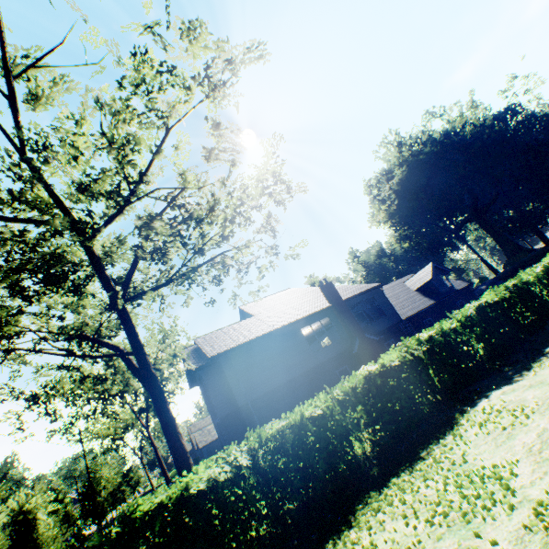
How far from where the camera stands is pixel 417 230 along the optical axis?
55.8 meters

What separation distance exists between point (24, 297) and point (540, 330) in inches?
763

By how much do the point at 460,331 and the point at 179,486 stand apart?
1185 cm

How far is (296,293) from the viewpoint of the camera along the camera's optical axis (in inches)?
1081

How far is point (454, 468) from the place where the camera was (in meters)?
6.29

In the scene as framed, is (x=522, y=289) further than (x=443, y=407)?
Yes

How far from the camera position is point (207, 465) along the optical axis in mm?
9091

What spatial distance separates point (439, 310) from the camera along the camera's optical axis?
26613mm

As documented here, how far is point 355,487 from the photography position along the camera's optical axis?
8.05 metres

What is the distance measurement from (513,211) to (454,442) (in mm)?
70108

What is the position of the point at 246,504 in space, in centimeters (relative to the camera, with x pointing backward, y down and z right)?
(-795, 612, -73)

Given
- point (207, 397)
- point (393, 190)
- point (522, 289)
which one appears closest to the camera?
point (522, 289)

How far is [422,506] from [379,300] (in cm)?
2061

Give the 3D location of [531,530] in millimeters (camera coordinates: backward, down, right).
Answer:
(-3895, 3336, 3362)

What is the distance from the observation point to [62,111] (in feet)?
25.0

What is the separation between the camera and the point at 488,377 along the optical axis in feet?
37.7

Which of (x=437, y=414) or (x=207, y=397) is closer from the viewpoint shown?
(x=437, y=414)

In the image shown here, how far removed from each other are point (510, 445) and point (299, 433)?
16.9 ft

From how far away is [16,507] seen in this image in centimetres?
1729

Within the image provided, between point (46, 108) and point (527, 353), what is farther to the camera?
point (527, 353)

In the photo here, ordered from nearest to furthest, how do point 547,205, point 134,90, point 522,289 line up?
point 134,90, point 522,289, point 547,205

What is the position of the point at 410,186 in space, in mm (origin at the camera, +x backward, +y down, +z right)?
(-45760, -13819, 21298)

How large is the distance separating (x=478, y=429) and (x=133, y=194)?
36.7 feet
